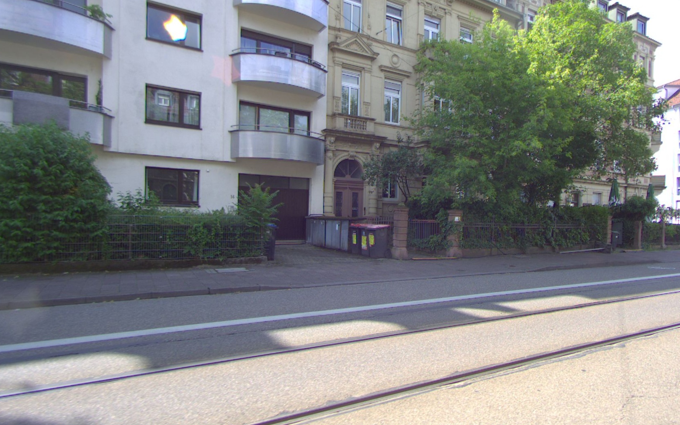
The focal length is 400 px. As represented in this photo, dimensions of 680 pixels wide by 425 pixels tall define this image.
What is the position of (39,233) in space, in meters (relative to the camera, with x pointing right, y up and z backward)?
(-6.49, -0.44, -8.93)

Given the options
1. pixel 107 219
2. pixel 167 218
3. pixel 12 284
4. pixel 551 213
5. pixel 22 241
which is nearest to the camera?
pixel 12 284

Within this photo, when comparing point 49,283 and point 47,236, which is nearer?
point 49,283

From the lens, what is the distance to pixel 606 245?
17971 mm

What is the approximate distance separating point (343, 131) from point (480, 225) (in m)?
7.26

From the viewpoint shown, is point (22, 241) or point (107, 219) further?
point (107, 219)

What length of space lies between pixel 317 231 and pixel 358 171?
4.89 metres

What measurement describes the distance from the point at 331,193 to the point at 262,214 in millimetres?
8008

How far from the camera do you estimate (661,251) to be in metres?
19.2

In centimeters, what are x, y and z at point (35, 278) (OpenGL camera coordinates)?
(-600, -126, -815)

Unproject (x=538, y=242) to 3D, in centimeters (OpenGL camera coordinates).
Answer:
(856, -125, -1692)

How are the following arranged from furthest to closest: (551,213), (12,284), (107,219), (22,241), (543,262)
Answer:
(551,213) → (543,262) → (107,219) → (22,241) → (12,284)

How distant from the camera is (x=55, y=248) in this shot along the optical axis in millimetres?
9241

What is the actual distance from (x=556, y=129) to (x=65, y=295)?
17143mm

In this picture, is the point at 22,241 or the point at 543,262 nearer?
the point at 22,241

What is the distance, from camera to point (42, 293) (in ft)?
22.6

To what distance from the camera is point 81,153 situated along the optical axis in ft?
31.3

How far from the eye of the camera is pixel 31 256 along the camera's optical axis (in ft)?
29.9

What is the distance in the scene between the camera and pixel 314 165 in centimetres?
1820

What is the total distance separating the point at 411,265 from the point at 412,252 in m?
3.15

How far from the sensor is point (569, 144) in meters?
16.5

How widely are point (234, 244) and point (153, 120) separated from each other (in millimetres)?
6780

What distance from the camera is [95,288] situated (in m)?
7.27
